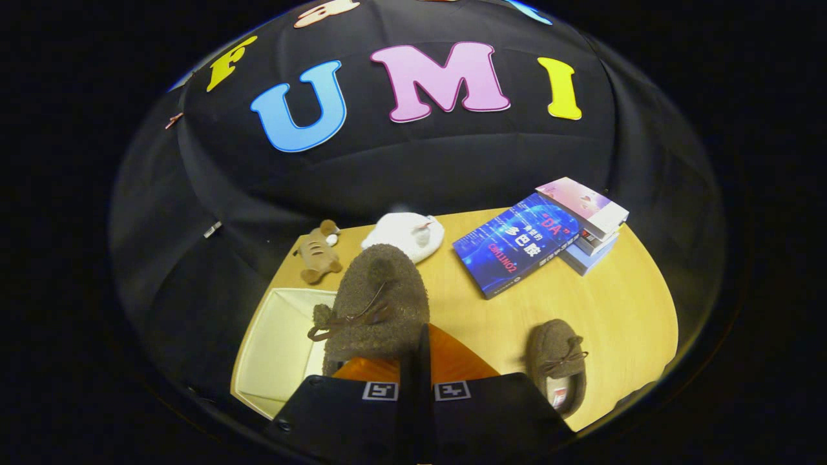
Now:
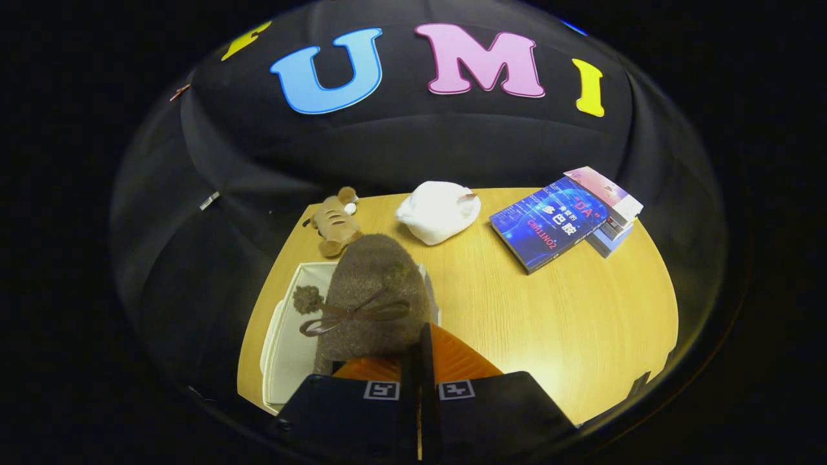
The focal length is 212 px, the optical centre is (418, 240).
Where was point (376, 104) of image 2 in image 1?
[345, 138]
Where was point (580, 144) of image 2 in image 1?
[559, 153]
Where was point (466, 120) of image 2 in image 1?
[430, 146]
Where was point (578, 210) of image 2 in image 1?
[545, 228]
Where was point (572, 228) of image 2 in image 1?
[536, 249]
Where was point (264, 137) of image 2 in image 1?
[255, 173]
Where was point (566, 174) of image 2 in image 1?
[538, 189]
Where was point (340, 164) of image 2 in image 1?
[322, 197]
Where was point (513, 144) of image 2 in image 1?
[483, 165]
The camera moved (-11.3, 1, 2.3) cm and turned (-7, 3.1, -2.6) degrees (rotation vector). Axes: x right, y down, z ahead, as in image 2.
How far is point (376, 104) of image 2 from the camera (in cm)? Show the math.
Match in image 1: (345, 138)
Lens distortion: too large to triangulate
Depth ~ 45.2 cm
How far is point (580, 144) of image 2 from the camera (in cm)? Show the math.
Match in image 1: (559, 153)
Lens distortion: too large to triangulate
Depth ~ 52.0 cm
